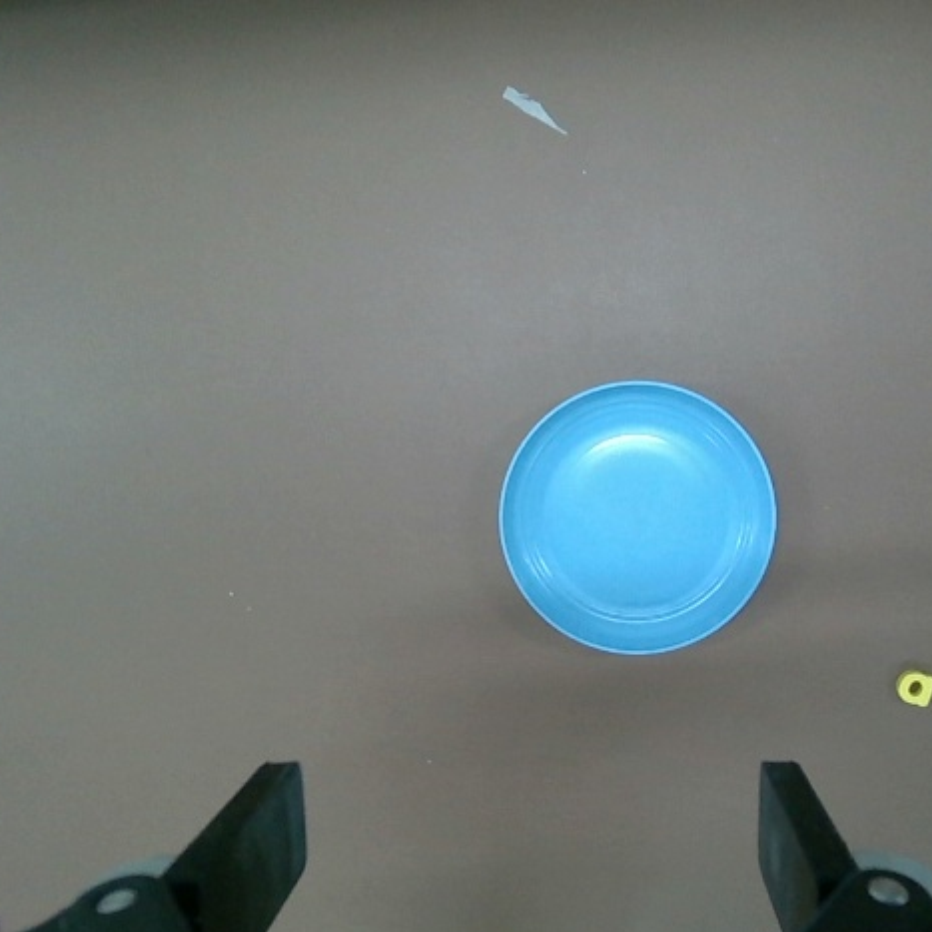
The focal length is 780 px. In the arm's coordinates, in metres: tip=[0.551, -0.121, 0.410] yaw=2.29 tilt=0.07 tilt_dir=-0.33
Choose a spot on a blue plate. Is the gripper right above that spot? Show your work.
Blue plate: pixel (637, 493)
Where the gripper would land: (602, 503)
Error right in the image ≈ 0.026 m
Error up in the image ≈ 0.007 m
Image right, in the arm's axes = (cos(yaw), sin(yaw)) = (cos(2.29), sin(2.29)) = (-0.659, 0.752)
Image up, in the arm's axes = (-sin(yaw), cos(yaw)) = (-0.752, -0.659)
Move = error right · image right + error up · image up = 0.026 · (-0.659, 0.752) + 0.007 · (-0.752, -0.659) = (-0.022, 0.015) m
Goal = tip + move = (0.551, -0.121) + (-0.022, 0.015) = (0.529, -0.106) m
Length of the move = √((-0.022)² + 0.015²) = 0.027 m
Lined up (within 0.02 m)? 0.027 ≥ 0.02, so no
